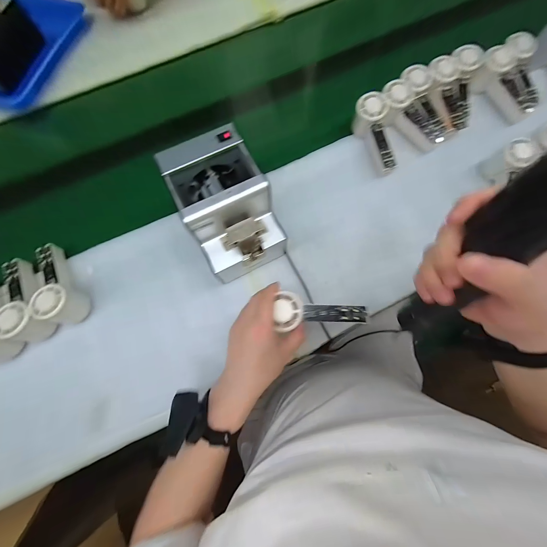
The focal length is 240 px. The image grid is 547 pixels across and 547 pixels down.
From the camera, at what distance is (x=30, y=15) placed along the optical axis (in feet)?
1.829

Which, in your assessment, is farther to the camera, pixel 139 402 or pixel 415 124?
pixel 415 124

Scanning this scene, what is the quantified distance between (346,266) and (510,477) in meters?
0.327

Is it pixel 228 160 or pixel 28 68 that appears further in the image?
pixel 28 68

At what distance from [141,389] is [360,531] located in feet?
1.184

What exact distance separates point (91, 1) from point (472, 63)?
0.904 meters

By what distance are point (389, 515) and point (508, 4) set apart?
1290mm

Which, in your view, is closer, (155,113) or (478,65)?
(478,65)

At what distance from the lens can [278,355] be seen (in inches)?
12.01

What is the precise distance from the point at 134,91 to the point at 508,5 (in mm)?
1138

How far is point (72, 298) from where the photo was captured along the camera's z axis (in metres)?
0.423

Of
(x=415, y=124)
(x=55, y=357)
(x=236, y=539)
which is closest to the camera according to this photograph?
(x=236, y=539)

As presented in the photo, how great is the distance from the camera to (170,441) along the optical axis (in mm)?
275

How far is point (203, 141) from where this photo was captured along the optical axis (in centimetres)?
33.7

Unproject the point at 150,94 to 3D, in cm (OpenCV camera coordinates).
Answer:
(-36.1, -52.7, 69.7)

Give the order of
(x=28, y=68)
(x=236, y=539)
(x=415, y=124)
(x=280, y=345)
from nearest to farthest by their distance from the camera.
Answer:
1. (x=236, y=539)
2. (x=280, y=345)
3. (x=415, y=124)
4. (x=28, y=68)

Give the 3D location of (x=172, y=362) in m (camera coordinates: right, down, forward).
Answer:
(-0.171, 0.151, 0.400)

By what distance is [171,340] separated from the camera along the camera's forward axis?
1.351 ft

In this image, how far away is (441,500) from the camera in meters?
0.181

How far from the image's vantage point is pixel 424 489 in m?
0.191

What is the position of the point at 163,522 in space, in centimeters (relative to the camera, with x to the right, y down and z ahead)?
(-13.4, 30.5, 29.0)

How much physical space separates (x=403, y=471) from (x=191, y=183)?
429 mm

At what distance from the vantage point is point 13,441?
362mm
